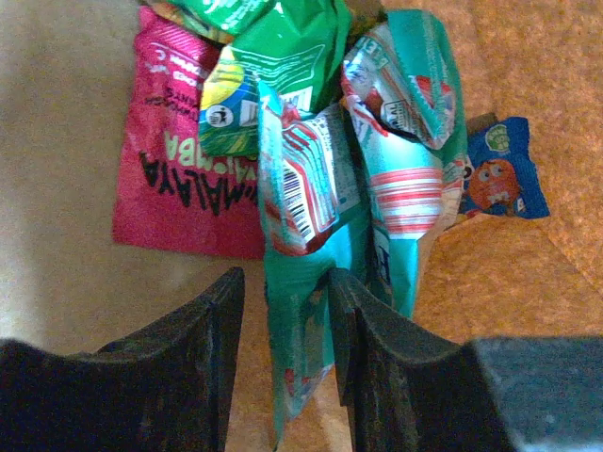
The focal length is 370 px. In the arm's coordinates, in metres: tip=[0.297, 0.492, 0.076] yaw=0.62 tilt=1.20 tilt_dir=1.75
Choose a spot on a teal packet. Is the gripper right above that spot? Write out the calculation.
Teal packet: at (306, 245)
Spot straight below the gripper: (286, 273)
Offset right in the image ~ -0.001 m
Offset up in the image ~ 0.011 m
Image right, in the arm's axes = (cos(yaw), sin(yaw)) = (cos(0.62), sin(0.62)) = (0.814, 0.581)
Image up, in the arm's axes = (-sin(yaw), cos(yaw)) = (-0.581, 0.814)
Move = offset right * image right + offset up * image up = -0.001 * (0.814, 0.581) + 0.011 * (-0.581, 0.814) = (-0.007, 0.008) m
New position = tip + move = (0.297, 0.492) + (-0.007, 0.008) = (0.290, 0.500) m
Distance to move = sqrt((-0.007)**2 + 0.008**2) = 0.011 m
Lined up (within 0.02 m)? 0.011 < 0.02, so yes
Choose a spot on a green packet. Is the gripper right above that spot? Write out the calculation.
Green packet: at (274, 56)
Spot straight below the gripper: (286, 273)
Offset right in the image ~ -0.009 m
Offset up in the image ~ 0.087 m
Image right, in the arm's axes = (cos(yaw), sin(yaw)) = (cos(0.62), sin(0.62)) = (0.814, 0.581)
Image up, in the arm's axes = (-sin(yaw), cos(yaw)) = (-0.581, 0.814)
Move = offset right * image right + offset up * image up = -0.009 * (0.814, 0.581) + 0.087 * (-0.581, 0.814) = (-0.058, 0.066) m
New position = tip + move = (0.297, 0.492) + (-0.058, 0.066) = (0.239, 0.558) m
Distance to move = sqrt((-0.058)**2 + 0.066**2) = 0.088 m
Lined up (within 0.02 m)? 0.088 >= 0.02, so no
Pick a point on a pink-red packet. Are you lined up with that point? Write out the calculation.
Pink-red packet: at (174, 188)
Spot straight below the gripper: (286, 273)
Offset right in the image ~ -0.025 m
Offset up in the image ~ 0.037 m
Image right, in the arm's axes = (cos(yaw), sin(yaw)) = (cos(0.62), sin(0.62)) = (0.814, 0.581)
Image up, in the arm's axes = (-sin(yaw), cos(yaw)) = (-0.581, 0.814)
Move = offset right * image right + offset up * image up = -0.025 * (0.814, 0.581) + 0.037 * (-0.581, 0.814) = (-0.042, 0.016) m
New position = tip + move = (0.297, 0.492) + (-0.042, 0.016) = (0.255, 0.508) m
Distance to move = sqrt((-0.042)**2 + 0.016**2) = 0.045 m
Lined up (within 0.02 m)? 0.045 >= 0.02, so no
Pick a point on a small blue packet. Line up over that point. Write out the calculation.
Small blue packet: at (499, 173)
Spot straight below the gripper: (286, 273)
Offset right in the image ~ 0.127 m
Offset up in the image ~ 0.057 m
Image right, in the arm's axes = (cos(yaw), sin(yaw)) = (cos(0.62), sin(0.62)) = (0.814, 0.581)
Image up, in the arm's axes = (-sin(yaw), cos(yaw)) = (-0.581, 0.814)
Move = offset right * image right + offset up * image up = 0.127 * (0.814, 0.581) + 0.057 * (-0.581, 0.814) = (0.070, 0.120) m
New position = tip + move = (0.297, 0.492) + (0.070, 0.120) = (0.367, 0.612) m
Distance to move = sqrt(0.070**2 + 0.120**2) = 0.139 m
Lined up already (within 0.02 m)? 0.139 >= 0.02, so no
